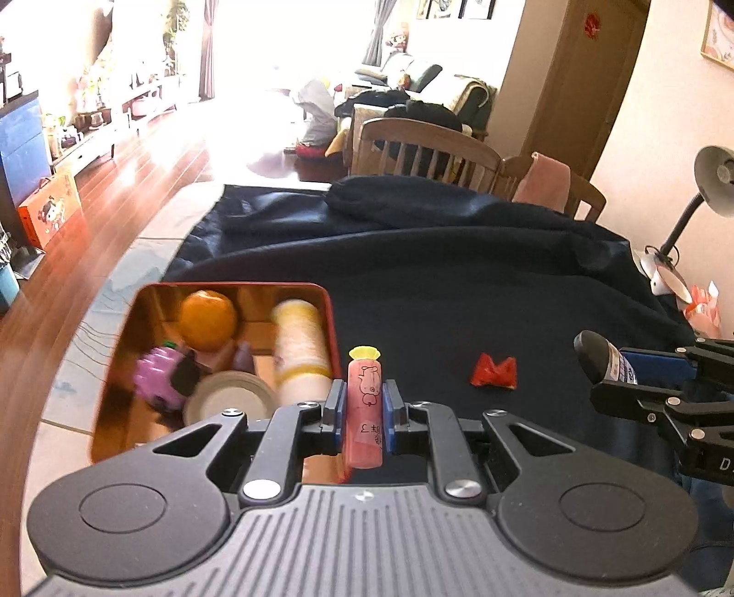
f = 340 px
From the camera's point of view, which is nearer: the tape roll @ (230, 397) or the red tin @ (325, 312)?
Between the tape roll @ (230, 397) and the red tin @ (325, 312), the lens is nearest to the tape roll.
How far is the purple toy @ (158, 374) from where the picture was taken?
Seen from the camera, the purple toy @ (158, 374) lies at a depth of 22.8 cm.
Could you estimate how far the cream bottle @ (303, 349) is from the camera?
The estimated depth of the cream bottle @ (303, 349) from the camera is 27.3 cm.
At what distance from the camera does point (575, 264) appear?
The distance from the camera to point (575, 264) is 50.0 cm.
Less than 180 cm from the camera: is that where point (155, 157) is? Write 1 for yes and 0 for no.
0
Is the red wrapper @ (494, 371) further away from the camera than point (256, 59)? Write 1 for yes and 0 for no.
0
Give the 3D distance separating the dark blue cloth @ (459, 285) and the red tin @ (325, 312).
Straight-line distance, the dark blue cloth @ (459, 285) to the red tin @ (325, 312): 21.0 cm.
